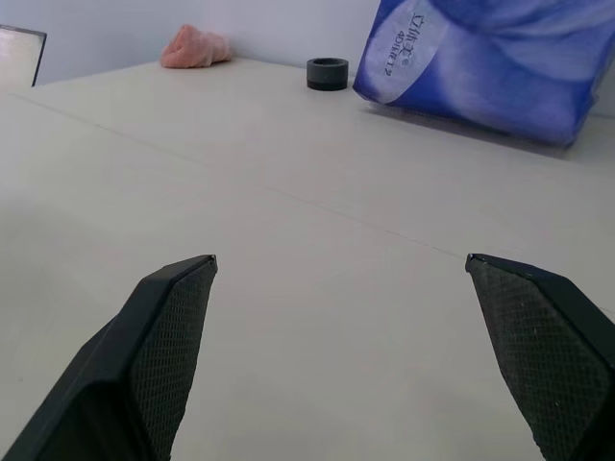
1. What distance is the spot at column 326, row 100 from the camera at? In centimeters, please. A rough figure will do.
about 52 cm
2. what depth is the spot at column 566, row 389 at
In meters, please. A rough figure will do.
about 0.06 m
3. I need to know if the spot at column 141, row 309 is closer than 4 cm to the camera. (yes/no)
no
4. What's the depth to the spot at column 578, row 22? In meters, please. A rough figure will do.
about 0.34 m
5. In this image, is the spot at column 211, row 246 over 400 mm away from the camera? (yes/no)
no
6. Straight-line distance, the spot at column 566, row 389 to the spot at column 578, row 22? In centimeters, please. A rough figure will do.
about 40 cm
